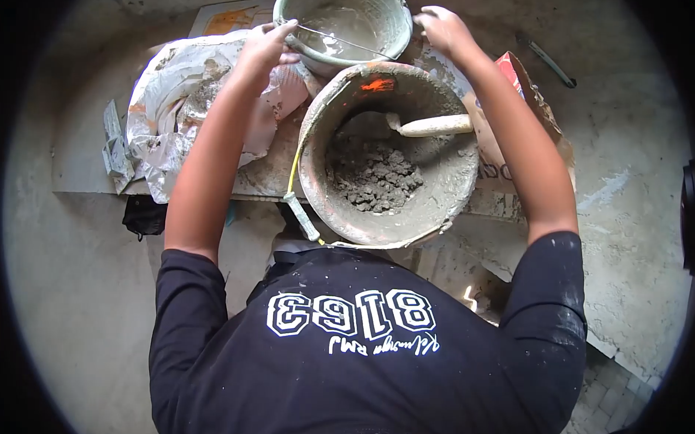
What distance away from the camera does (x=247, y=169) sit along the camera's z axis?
1.514 feet

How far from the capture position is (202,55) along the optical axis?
0.279 meters

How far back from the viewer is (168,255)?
8.83 inches

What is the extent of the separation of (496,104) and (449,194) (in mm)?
191

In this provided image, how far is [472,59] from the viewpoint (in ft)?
0.654

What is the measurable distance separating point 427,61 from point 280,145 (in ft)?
1.418

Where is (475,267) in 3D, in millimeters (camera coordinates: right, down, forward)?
(1104, 434, 1711)

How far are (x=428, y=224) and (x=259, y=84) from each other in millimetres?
330

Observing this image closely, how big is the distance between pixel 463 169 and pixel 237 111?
361mm

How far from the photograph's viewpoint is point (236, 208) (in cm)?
129.5

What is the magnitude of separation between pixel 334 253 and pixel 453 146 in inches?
11.33

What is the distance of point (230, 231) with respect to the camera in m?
1.324

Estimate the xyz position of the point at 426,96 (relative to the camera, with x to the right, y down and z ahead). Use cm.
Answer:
(13.5, -20.7, 33.5)

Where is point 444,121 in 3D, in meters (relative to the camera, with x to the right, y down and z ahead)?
(0.156, -0.154, 0.321)

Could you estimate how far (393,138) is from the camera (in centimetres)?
46.9

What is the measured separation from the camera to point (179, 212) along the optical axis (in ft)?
0.762

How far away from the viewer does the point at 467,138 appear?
335 mm
